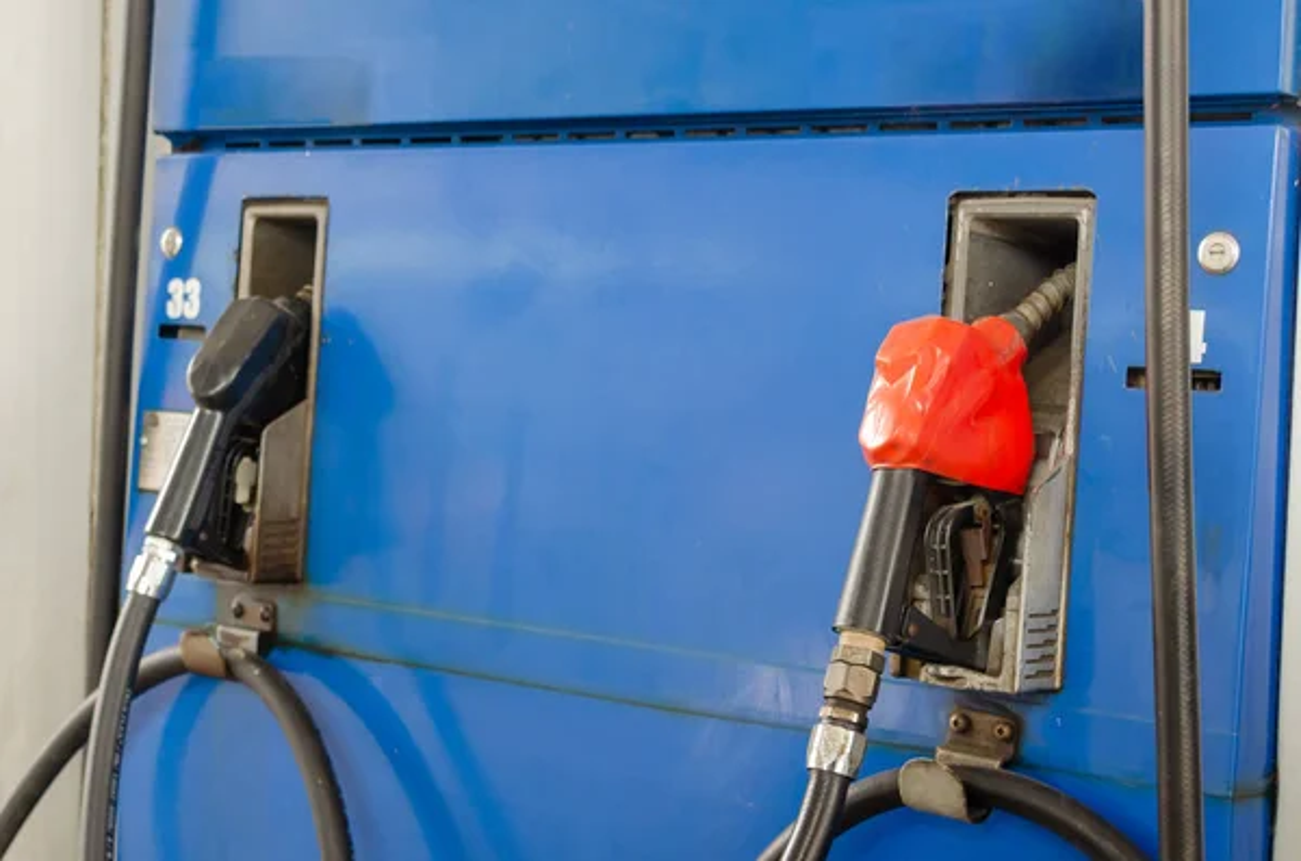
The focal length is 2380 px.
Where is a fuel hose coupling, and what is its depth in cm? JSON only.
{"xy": [846, 703], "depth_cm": 169.0}
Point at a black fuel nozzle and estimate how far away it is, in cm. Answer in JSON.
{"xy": [230, 423], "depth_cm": 212.1}
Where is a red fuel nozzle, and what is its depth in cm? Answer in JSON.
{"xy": [952, 404], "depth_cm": 171.5}
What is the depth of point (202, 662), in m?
2.202
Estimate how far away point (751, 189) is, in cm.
193.0
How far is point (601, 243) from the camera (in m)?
2.004
